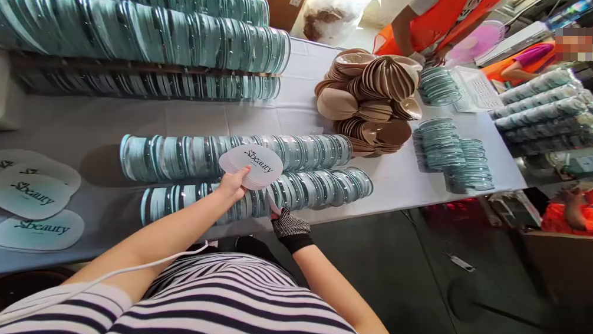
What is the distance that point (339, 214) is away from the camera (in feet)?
2.32

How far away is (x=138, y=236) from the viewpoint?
25.7 cm

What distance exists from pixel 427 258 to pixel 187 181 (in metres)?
2.49

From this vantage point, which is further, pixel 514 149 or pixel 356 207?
pixel 514 149

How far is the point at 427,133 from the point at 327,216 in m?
0.84

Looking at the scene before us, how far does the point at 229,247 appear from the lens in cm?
114.1

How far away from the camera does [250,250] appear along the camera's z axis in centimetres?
113.4

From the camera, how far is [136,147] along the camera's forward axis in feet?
1.37

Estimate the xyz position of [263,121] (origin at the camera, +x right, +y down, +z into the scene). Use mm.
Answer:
(-137, -243, 746)

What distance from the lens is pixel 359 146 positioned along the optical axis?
30.12 inches

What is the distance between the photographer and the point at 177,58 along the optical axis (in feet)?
1.61

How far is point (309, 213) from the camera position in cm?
68.1

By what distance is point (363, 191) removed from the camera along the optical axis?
652 millimetres

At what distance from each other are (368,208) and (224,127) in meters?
0.69

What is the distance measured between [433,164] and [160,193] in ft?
3.88

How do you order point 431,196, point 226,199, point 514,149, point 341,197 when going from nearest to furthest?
point 226,199
point 341,197
point 431,196
point 514,149

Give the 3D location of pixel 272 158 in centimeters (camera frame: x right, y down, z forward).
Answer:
(-6.6, -3.2, 50.6)

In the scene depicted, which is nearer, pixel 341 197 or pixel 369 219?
pixel 341 197

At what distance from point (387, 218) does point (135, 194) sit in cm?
194.1

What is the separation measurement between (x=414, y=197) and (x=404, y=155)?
0.28 m

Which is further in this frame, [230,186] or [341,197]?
[341,197]

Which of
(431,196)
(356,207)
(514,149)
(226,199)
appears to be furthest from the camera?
(514,149)

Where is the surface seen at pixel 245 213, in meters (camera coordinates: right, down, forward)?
(-0.141, 0.169, 0.488)
